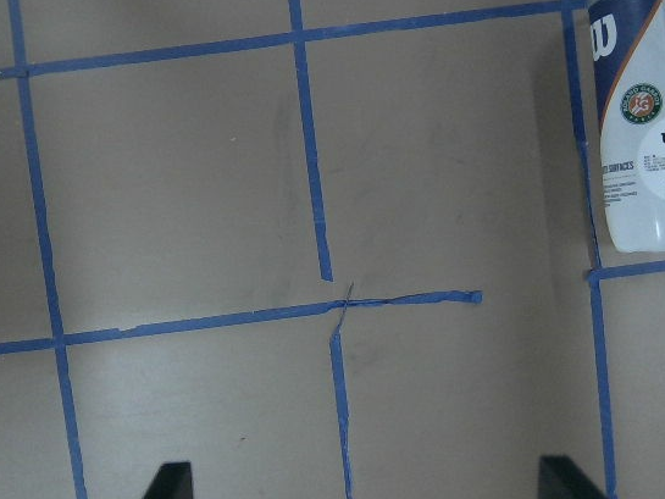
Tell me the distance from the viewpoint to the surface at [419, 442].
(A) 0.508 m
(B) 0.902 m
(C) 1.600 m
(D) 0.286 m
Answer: (A)
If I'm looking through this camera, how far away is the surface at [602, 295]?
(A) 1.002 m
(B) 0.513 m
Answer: (B)
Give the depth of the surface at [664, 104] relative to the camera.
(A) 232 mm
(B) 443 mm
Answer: (B)
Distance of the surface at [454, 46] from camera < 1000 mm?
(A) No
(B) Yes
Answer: (B)
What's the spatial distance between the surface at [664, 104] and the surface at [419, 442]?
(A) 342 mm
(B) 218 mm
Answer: (A)
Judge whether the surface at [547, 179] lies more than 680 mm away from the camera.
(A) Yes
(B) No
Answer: (B)
